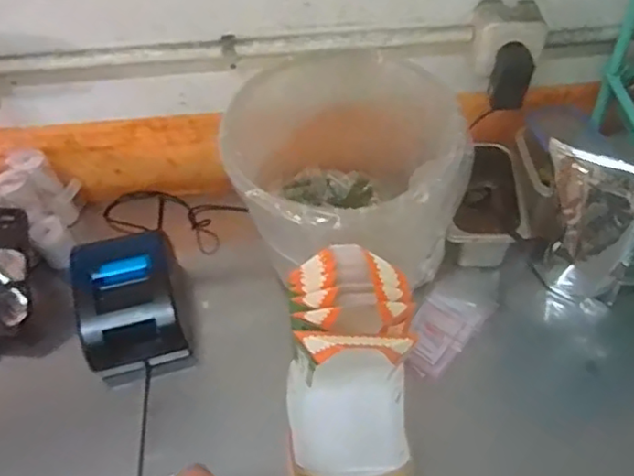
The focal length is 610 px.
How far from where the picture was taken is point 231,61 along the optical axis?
76.1 centimetres

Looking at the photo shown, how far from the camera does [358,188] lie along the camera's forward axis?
2.778ft

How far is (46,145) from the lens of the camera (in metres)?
0.87

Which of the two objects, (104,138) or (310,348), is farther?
(104,138)

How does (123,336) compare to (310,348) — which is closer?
(310,348)

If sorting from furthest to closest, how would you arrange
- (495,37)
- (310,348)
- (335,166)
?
(335,166) → (495,37) → (310,348)

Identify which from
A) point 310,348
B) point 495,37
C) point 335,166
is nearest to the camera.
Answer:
point 310,348

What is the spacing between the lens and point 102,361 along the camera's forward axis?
758 millimetres

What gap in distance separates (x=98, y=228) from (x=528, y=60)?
0.65 meters

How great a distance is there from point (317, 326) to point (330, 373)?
17.3 centimetres

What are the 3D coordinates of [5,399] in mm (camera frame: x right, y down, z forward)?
(-373, 199, 819)

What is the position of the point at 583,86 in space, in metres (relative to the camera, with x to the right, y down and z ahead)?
(0.378, -0.215, 0.828)

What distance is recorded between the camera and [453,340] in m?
0.76

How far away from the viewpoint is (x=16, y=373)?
835 mm

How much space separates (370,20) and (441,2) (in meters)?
0.09

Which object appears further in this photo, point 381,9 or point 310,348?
point 381,9

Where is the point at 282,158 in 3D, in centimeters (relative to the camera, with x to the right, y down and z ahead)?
(-4.0, -10.2, 81.7)

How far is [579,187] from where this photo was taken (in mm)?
706

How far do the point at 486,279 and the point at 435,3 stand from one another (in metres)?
0.36

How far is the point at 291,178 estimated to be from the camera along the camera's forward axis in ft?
2.77

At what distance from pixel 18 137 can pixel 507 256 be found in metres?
0.66

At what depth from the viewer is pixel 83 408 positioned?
0.80 meters

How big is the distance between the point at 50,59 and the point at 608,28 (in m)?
0.67
